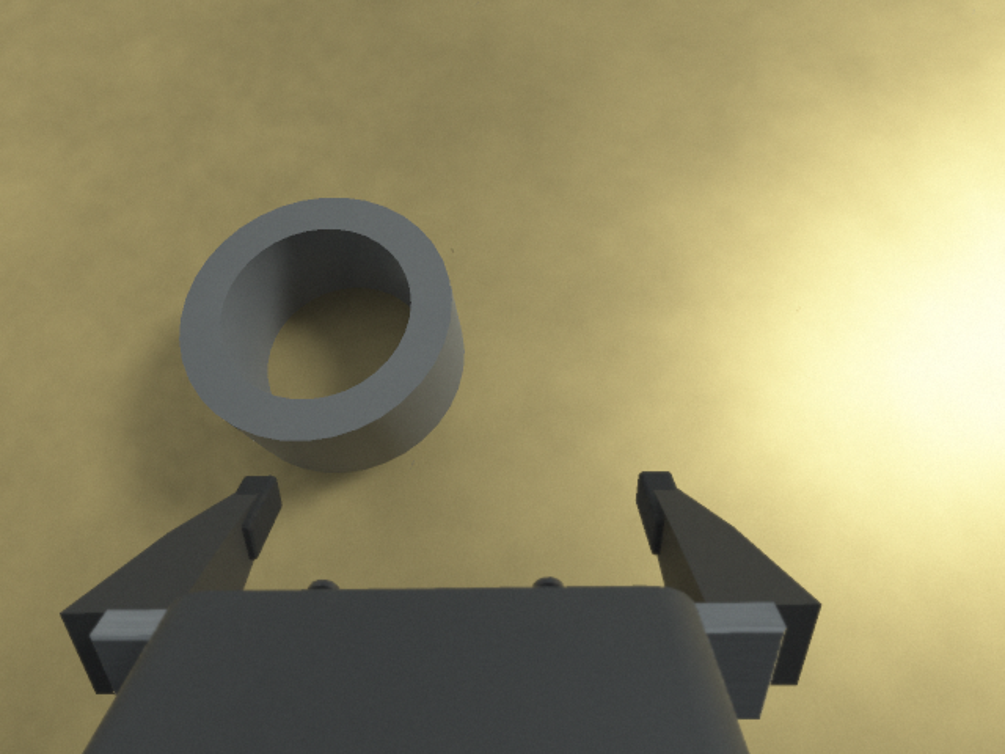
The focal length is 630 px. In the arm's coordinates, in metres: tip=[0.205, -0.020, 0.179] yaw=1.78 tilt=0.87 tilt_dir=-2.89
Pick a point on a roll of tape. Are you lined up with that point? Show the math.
Roll of tape: pixel (296, 275)
Going straight down, the gripper lands at: (490, 551)
Error right in the image ≈ -0.087 m
Error up in the image ≈ 0.120 m
Image right, in the arm's axes = (cos(yaw), sin(yaw)) = (cos(1.78), sin(1.78)) = (-0.208, 0.978)
Image up, in the arm's axes = (-sin(yaw), cos(yaw)) = (-0.978, -0.208)
Move = error right × image right + error up × image up = -0.087 × (-0.208, 0.978) + 0.120 × (-0.978, -0.208) = (-0.099, -0.110) m
Goal = tip + move = (0.205, -0.020) + (-0.099, -0.110) = (0.106, -0.130) m
Distance to move = √((-0.099)² + (-0.110)²) = 0.148 m
Lined up (within 0.02 m)? 0.148 ≥ 0.02, so no
